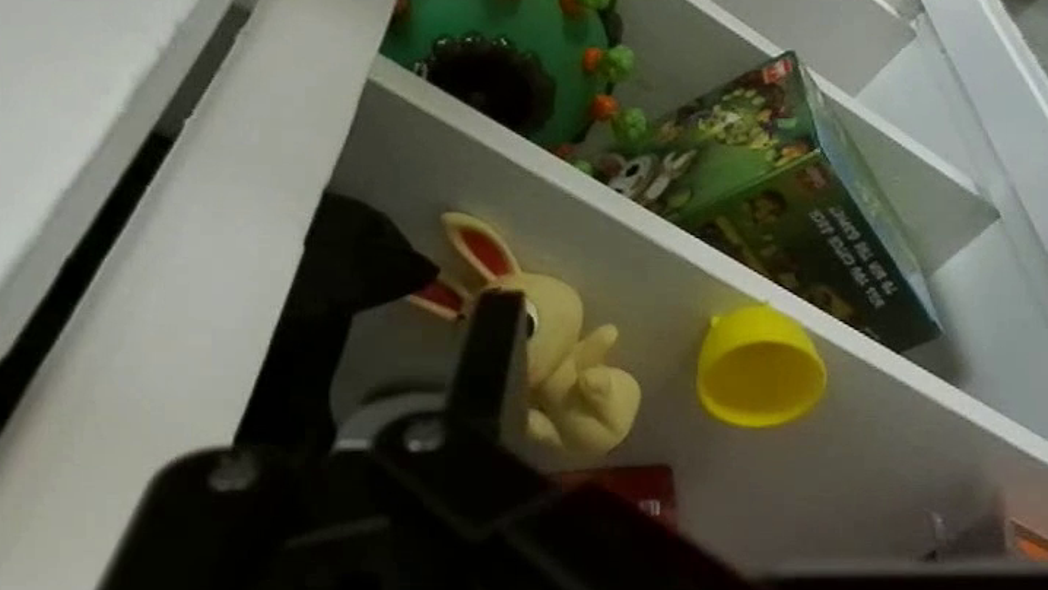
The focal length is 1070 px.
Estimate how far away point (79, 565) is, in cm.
21.3
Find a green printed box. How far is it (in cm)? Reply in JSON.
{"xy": [797, 208], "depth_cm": 68.0}
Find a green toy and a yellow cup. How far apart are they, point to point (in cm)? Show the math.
Green toy: at (492, 9), depth: about 67.2 cm
Yellow cup: at (761, 365), depth: about 50.2 cm
Difference in the image plane: about 24.4 cm
Depth difference = 67.2 - 50.2 = 17.0 cm
Straight-line distance = sqrt(difference in the image plane^2 + depth difference^2) = sqrt(24.4^2 + 17.0^2) = 29.7 cm
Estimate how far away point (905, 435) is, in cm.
56.2
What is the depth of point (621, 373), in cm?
50.1
